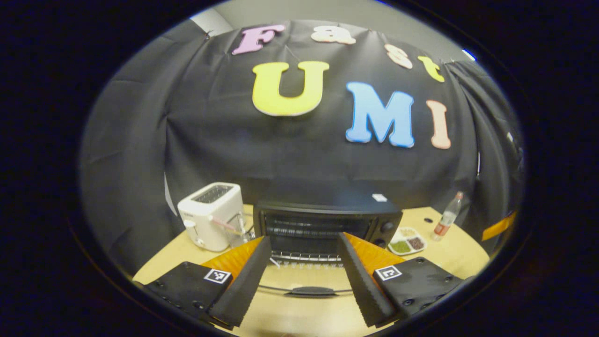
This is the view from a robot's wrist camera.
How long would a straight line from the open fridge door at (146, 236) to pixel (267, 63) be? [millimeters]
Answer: Not in frame
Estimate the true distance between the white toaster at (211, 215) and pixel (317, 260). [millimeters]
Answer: 308
